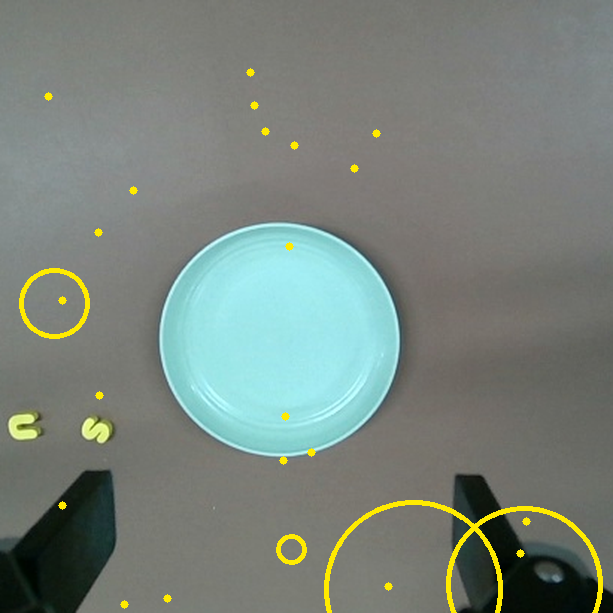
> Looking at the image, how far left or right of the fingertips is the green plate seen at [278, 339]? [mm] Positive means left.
28
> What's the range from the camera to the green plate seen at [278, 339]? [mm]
499
